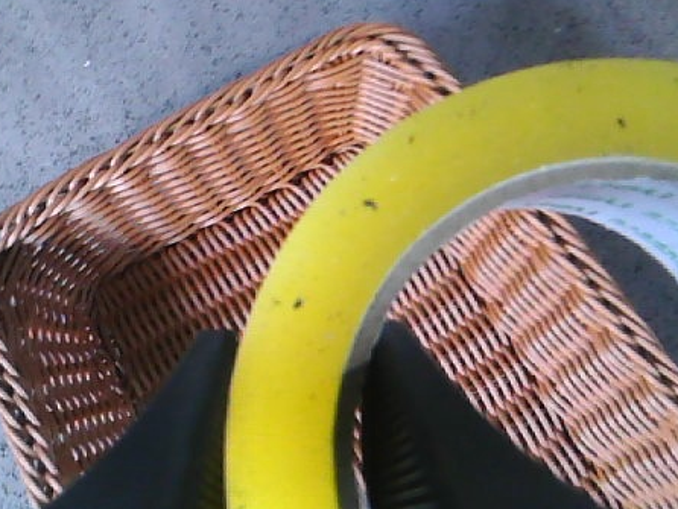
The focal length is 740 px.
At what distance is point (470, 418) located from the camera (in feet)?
0.28

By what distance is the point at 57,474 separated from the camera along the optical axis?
315 mm

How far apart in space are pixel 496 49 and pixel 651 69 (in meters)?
0.35

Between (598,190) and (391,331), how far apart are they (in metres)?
0.04

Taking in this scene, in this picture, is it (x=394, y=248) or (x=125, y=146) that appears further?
(x=125, y=146)

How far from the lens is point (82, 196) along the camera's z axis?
0.34 meters

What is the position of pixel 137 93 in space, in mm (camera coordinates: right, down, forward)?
(-120, -96, 436)

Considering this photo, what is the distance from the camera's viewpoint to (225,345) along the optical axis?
0.341ft

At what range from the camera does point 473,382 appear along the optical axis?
359 millimetres

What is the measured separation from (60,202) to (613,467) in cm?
27.0

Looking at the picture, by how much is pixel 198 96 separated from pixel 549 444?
26.5cm

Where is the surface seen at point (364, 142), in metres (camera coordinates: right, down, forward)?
(0.013, -0.059, 0.386)

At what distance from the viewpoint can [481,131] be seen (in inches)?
3.77

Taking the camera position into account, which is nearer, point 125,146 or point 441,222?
point 441,222

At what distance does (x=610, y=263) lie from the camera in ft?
1.26

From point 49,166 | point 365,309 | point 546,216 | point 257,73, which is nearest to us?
point 365,309

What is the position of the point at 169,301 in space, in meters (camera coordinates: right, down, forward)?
(-0.087, 0.024, 0.384)

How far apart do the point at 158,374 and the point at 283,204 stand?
0.348 ft

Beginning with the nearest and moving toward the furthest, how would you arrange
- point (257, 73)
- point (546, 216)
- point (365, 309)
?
point (365, 309) < point (546, 216) < point (257, 73)

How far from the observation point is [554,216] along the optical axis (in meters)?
0.33

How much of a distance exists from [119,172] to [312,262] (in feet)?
0.89

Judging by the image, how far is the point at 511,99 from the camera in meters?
0.10
